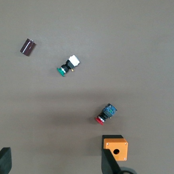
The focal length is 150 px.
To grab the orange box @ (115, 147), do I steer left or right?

Right.

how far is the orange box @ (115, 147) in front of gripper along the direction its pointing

0.357 metres.

